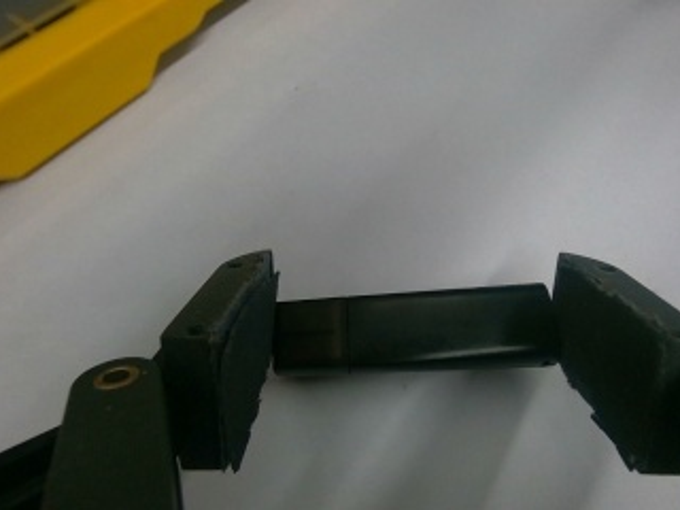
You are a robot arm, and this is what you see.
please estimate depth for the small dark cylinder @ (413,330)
8.5 cm

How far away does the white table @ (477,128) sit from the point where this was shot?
15.0 cm

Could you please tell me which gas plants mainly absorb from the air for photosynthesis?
Carbon dioxide

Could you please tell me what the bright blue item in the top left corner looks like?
It's actually yellow, not blue.

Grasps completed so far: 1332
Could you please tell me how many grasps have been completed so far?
1332 grasps

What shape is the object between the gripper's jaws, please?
Long and roughly rectangular

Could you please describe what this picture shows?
A dark, elongated object sits between the two black jaws of a gripper above a plain pale surface, with part of a yellow item in the upper left corner.

